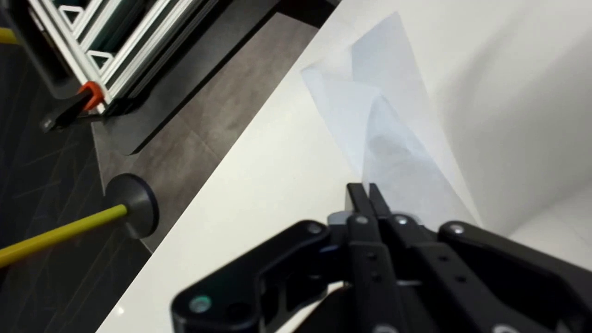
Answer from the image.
Looking through the camera, the surface at <173, 159> is about 66.2 inches away.
Looking through the camera, the surface at <111, 289> is about 86.5 inches away.
Looking through the camera, the surface at <189, 321> is about 3.1 inches away.
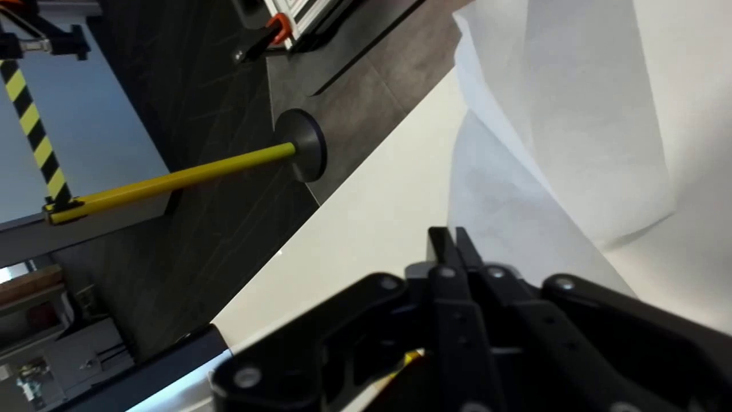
Looking through the camera, the surface at <78, 202> is about 53.4 inches away.
Looking through the camera, the surface at <222, 245> is about 126.1 inches away.
Looking through the camera, the surface at <54, 96> is about 113.8 inches away.
